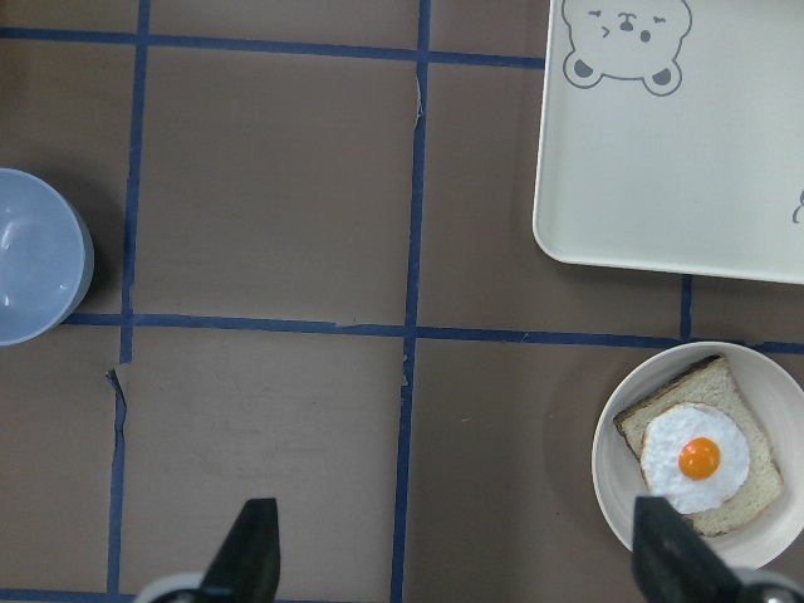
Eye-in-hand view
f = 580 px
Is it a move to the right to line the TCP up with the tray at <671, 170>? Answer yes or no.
Yes
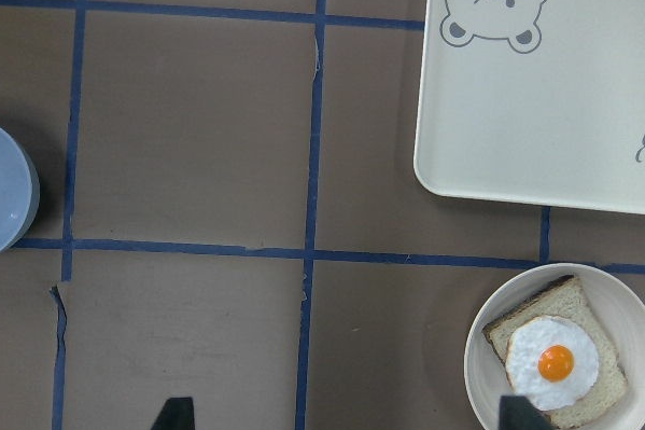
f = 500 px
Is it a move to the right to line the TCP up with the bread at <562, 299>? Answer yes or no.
Yes
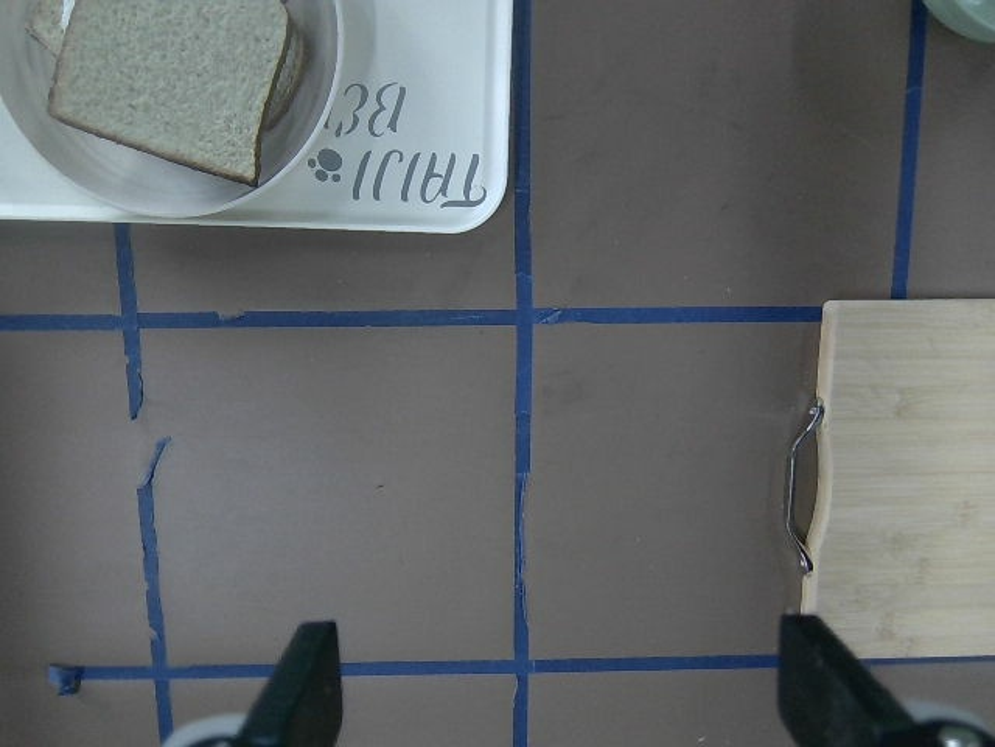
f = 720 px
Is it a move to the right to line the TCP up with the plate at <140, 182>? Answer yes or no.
No
